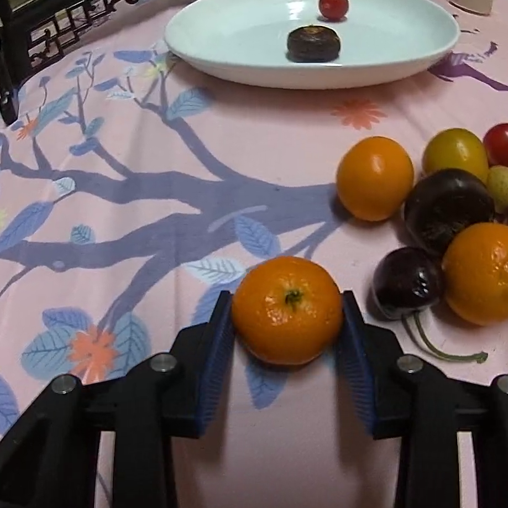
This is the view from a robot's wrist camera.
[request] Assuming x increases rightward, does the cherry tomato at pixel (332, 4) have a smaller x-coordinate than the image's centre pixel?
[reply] no
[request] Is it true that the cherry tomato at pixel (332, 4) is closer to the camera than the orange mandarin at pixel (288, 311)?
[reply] no
